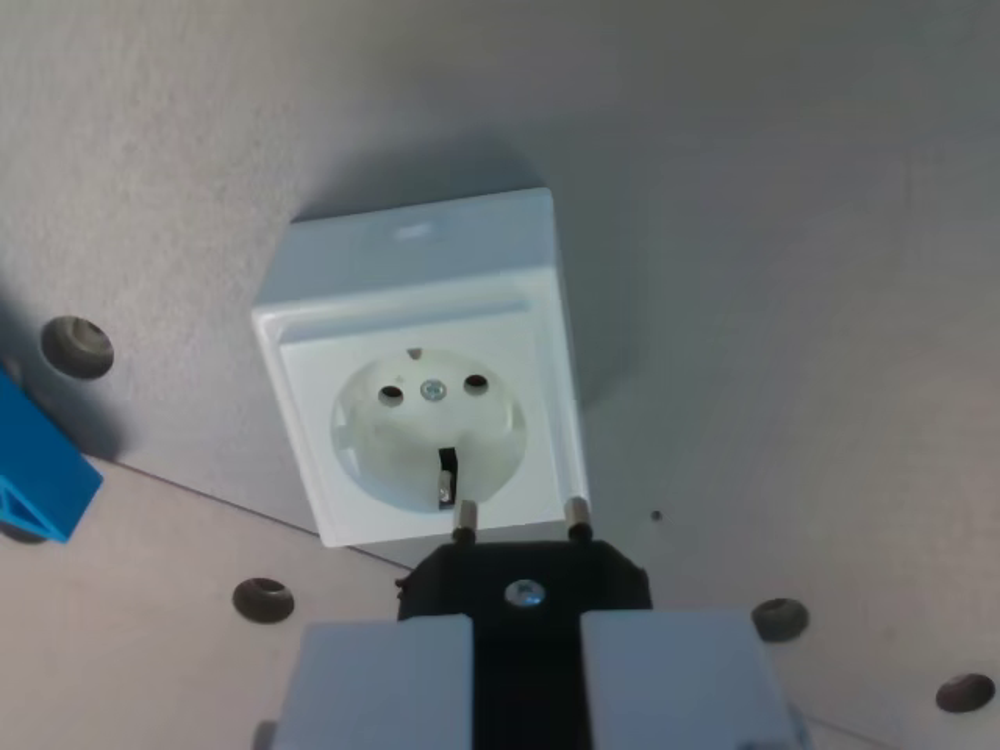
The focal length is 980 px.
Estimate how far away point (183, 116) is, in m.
0.213
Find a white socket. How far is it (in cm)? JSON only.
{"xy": [411, 324], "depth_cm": 18.6}
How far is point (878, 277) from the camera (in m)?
0.230
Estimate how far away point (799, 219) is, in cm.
22.3
